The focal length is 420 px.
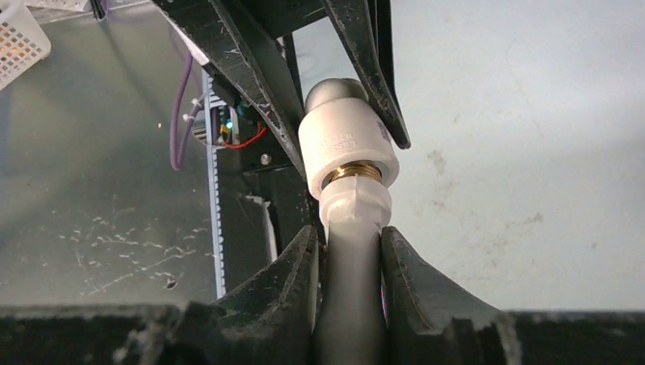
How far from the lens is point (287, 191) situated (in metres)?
0.56

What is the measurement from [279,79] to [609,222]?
48.6 cm

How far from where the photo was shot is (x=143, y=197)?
58.6 centimetres

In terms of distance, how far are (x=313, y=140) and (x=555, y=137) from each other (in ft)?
1.61

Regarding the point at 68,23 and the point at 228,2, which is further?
the point at 68,23

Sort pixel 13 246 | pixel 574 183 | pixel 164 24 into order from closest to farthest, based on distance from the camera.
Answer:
pixel 574 183, pixel 13 246, pixel 164 24

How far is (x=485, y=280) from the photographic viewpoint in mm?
484

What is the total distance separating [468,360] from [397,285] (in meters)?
0.05

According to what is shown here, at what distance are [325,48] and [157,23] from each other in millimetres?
286

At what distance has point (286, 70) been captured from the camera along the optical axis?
0.696ft

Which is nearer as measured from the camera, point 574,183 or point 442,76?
point 574,183

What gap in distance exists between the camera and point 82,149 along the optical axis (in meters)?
0.63

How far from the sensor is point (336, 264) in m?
0.13

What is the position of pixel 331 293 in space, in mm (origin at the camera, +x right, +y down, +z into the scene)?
(3, 32, 119)

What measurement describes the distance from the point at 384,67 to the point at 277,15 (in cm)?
5.7

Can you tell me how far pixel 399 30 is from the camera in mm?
631

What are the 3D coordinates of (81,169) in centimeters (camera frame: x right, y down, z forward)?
(-34.5, -1.9, 61.8)

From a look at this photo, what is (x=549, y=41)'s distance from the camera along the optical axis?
23.16 inches

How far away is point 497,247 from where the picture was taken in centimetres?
49.5

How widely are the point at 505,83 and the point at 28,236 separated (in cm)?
69.7

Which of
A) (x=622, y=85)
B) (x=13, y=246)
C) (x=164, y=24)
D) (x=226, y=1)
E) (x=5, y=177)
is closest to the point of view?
(x=226, y=1)

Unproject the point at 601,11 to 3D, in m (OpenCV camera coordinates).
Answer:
(0.421, -0.259, 0.594)

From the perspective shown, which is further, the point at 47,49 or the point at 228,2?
the point at 47,49
